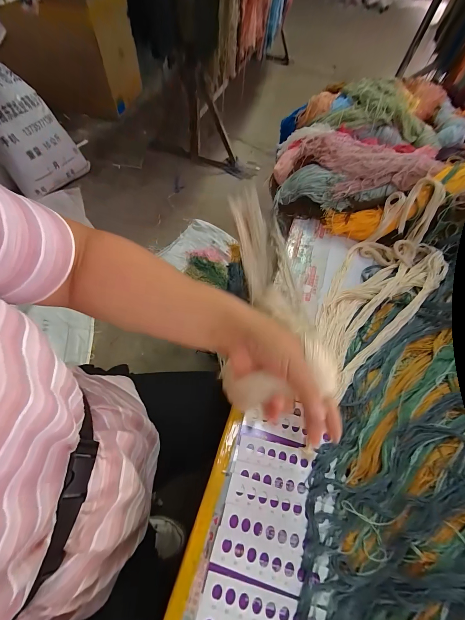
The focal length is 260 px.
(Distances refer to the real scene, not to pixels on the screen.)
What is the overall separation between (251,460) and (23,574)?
219mm

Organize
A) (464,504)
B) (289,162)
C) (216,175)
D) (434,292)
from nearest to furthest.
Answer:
(464,504) → (434,292) → (289,162) → (216,175)

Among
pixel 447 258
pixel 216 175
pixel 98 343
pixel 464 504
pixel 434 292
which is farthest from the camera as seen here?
pixel 216 175

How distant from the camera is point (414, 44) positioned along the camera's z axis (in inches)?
65.81

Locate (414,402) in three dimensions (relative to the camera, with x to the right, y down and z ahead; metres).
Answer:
(0.222, 0.113, 0.319)

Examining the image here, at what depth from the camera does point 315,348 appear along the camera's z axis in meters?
0.27

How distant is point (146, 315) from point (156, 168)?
1.60 m

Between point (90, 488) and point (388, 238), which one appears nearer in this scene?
point (90, 488)

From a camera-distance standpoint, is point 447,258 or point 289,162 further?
point 289,162

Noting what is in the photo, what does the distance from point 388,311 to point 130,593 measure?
0.80m

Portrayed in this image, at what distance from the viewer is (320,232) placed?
0.53 meters

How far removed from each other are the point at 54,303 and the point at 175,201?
134.7cm

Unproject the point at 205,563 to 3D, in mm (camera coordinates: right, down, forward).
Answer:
(-28, 258, 267)

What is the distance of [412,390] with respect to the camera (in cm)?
33.1

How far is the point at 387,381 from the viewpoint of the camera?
34.7 cm

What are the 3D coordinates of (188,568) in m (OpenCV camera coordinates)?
(-0.044, 0.261, 0.264)

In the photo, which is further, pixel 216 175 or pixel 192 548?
pixel 216 175

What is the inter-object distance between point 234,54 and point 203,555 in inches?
64.81

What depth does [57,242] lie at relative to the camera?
0.26 meters

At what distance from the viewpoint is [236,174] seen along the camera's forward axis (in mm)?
1595

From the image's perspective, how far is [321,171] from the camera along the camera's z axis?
1.639ft

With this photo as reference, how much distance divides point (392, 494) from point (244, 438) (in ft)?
0.56

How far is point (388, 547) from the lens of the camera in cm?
26.2
